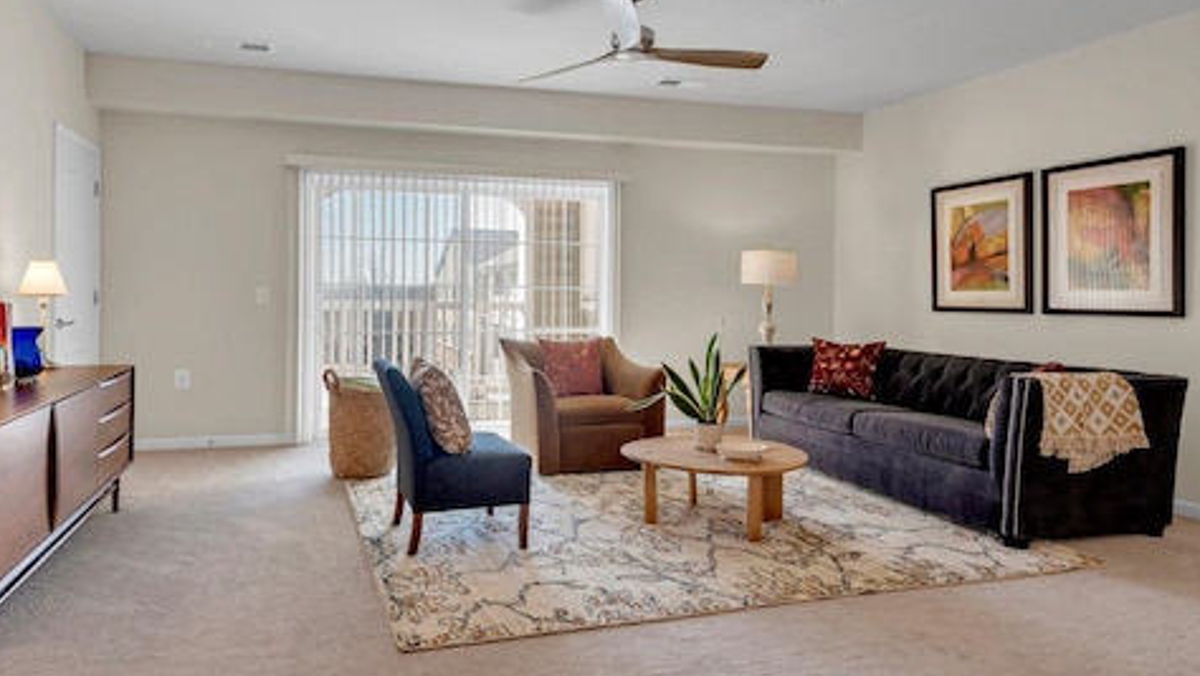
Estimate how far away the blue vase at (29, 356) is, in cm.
341.2
